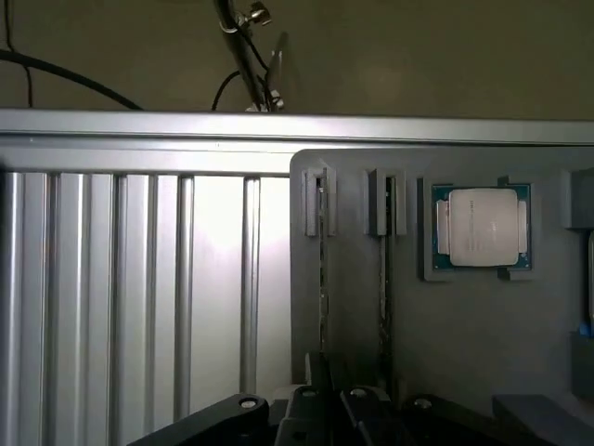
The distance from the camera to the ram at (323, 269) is 21.0 cm.
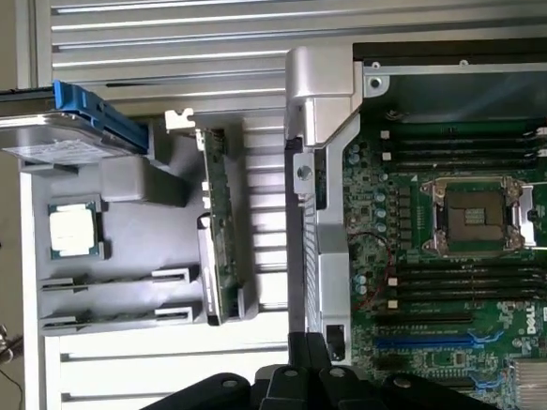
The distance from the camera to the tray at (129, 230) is 37.0 cm.
